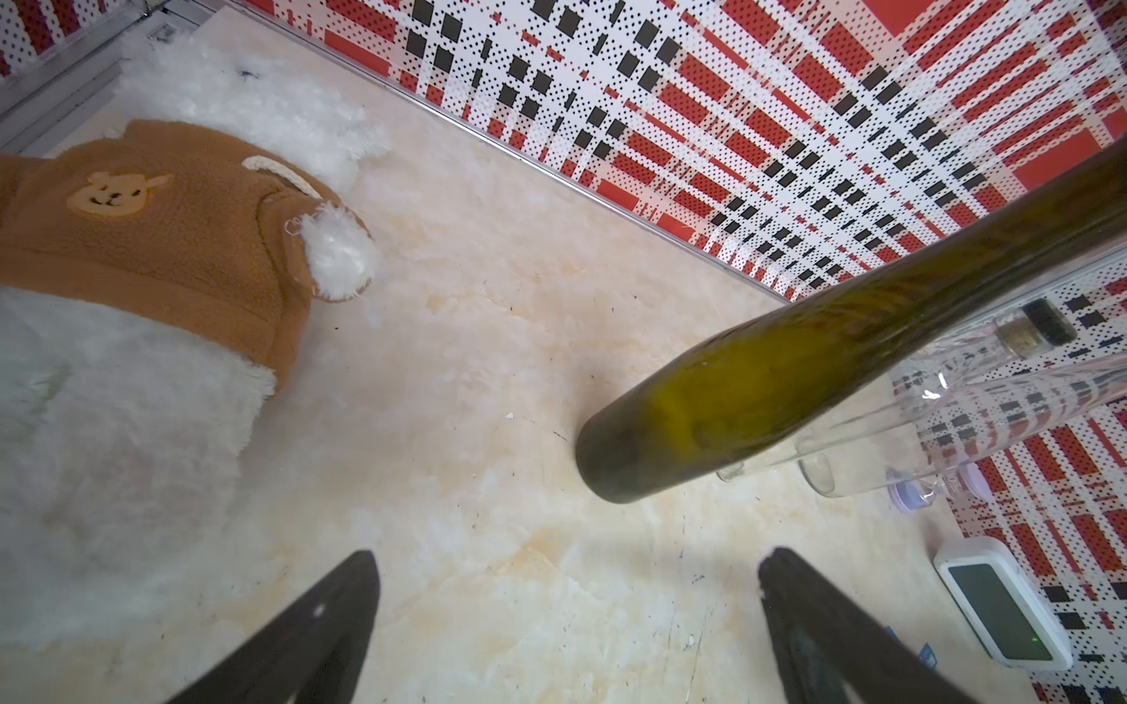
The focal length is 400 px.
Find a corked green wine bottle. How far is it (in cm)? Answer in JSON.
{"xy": [729, 399], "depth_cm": 22.3}
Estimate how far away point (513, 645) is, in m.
0.252
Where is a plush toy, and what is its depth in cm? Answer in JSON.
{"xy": [178, 238], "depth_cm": 17.9}
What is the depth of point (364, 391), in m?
0.277
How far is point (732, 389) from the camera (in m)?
0.222
